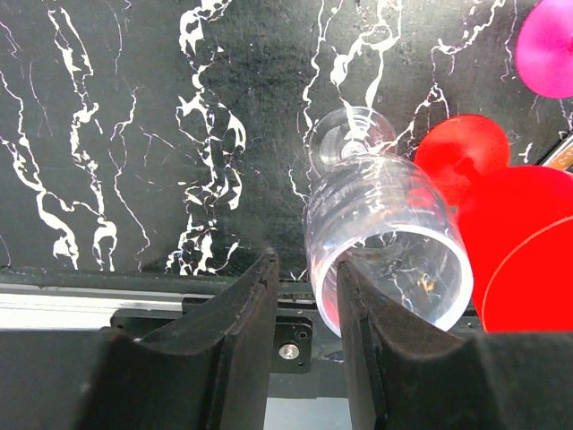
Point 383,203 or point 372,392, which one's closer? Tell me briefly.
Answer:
Point 372,392 is closer to the camera.
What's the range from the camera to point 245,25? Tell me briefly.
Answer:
It's roughly 26.7 cm from the lens.
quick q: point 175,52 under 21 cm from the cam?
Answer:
No
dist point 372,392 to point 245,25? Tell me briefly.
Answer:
About 25.8 cm.
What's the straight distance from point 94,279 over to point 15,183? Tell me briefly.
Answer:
I'd say 10.5 cm.
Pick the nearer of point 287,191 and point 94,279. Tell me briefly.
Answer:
Looks like point 287,191.
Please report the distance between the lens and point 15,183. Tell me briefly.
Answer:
Approximately 33.3 cm.
